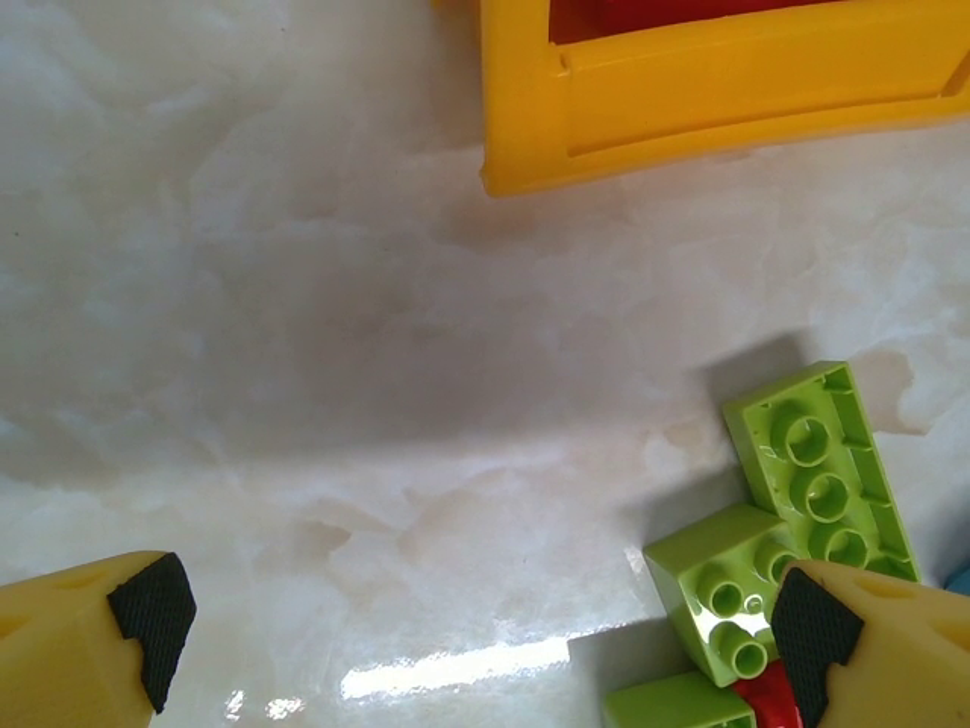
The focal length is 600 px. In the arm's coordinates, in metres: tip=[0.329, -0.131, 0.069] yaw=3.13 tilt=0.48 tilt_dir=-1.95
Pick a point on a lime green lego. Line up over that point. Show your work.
Lime green lego: pixel (799, 431)
Where the gripper would land: (437, 502)
Error right in the image ≈ 0.093 m
Error up in the image ≈ 0.018 m
Image right, in the arm's axes = (cos(yaw), sin(yaw)) = (cos(3.13), sin(3.13)) = (-1.000, 0.012)
Image up, in the arm's axes = (-sin(yaw), cos(yaw)) = (-0.012, -1.000)
Move = error right * image right + error up * image up = 0.093 * (-1.000, 0.012) + 0.018 * (-0.012, -1.000) = (-0.093, -0.017) m
Target = tip + move = (0.329, -0.131) + (-0.093, -0.017) = (0.236, -0.148) m
Distance to move = sqrt((-0.093)^2 + (-0.017)^2) = 0.095 m
Already lined up (within 0.02 m)? 0.095 >= 0.02, so no
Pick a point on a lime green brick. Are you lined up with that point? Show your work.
Lime green brick: pixel (685, 701)
Where the gripper would land: (437, 502)
Error right in the image ≈ 0.060 m
Error up in the image ≈ -0.048 m
Image right, in the arm's axes = (cos(yaw), sin(yaw)) = (cos(3.13), sin(3.13)) = (-1.000, 0.012)
Image up, in the arm's axes = (-sin(yaw), cos(yaw)) = (-0.012, -1.000)
Move = error right * image right + error up * image up = 0.060 * (-1.000, 0.012) + (-0.048) * (-0.012, -1.000) = (-0.059, 0.049) m
Target = tip + move = (0.329, -0.131) + (-0.059, 0.049) = (0.270, -0.082) m
Distance to move = sqrt((-0.059)^2 + 0.049^2) = 0.077 m
Lined up (within 0.02 m)? 0.077 >= 0.02, so no
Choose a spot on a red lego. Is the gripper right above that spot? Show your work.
Red lego: pixel (769, 693)
Where the gripper would land: (437, 502)
Error right in the image ≈ 0.077 m
Error up in the image ≈ -0.043 m
Image right, in the arm's axes = (cos(yaw), sin(yaw)) = (cos(3.13), sin(3.13)) = (-1.000, 0.012)
Image up, in the arm's axes = (-sin(yaw), cos(yaw)) = (-0.012, -1.000)
Move = error right * image right + error up * image up = 0.077 * (-1.000, 0.012) + (-0.043) * (-0.012, -1.000) = (-0.076, 0.044) m
Target = tip + move = (0.329, -0.131) + (-0.076, 0.044) = (0.253, -0.087) m
Distance to move = sqrt((-0.076)^2 + 0.044^2) = 0.088 m
Lined up (within 0.02 m)? 0.088 >= 0.02, so no
